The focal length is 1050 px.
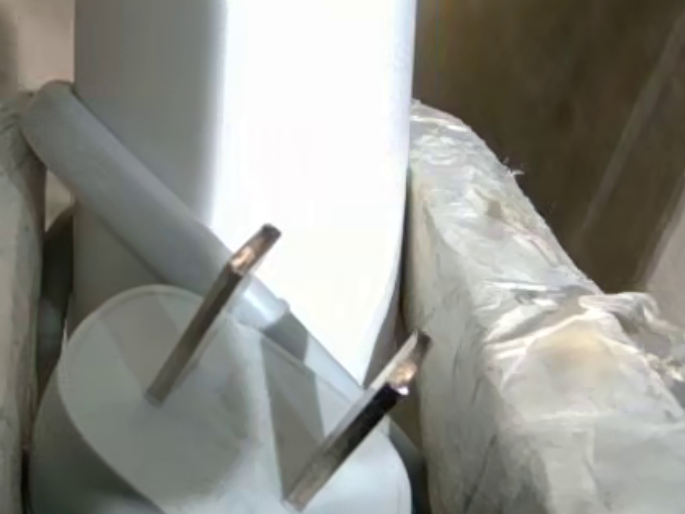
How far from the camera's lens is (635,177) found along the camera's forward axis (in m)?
0.608

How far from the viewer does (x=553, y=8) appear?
0.703 m

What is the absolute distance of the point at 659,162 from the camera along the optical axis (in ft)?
1.976

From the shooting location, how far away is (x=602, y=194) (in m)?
0.612

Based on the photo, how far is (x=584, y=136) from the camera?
0.643 m
